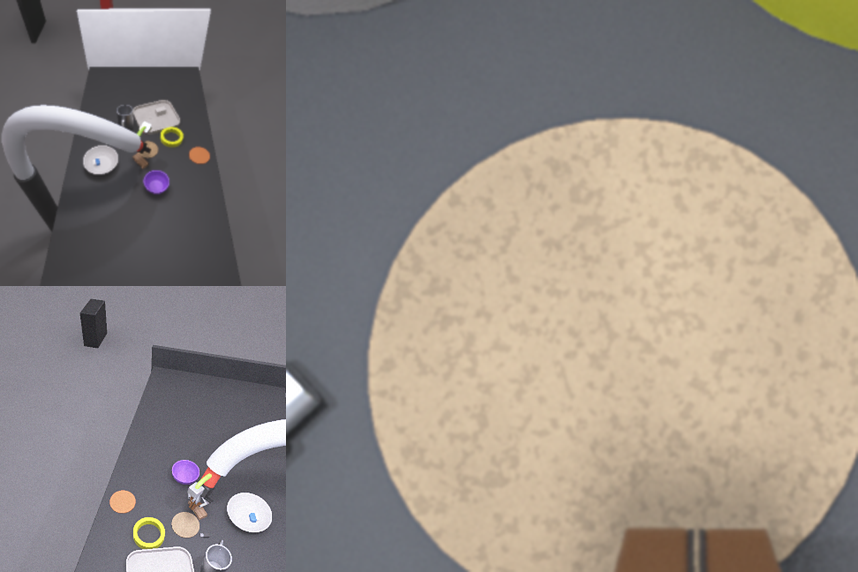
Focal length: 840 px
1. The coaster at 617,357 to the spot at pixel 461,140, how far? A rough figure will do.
54 mm
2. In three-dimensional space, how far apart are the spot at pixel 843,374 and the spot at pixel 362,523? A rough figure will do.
88 mm
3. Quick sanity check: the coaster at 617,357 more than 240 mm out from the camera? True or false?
False
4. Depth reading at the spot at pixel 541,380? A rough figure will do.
151 mm
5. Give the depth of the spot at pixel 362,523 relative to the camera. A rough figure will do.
153 mm
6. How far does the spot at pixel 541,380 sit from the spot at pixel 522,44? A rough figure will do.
69 mm
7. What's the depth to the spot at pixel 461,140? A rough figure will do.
168 mm
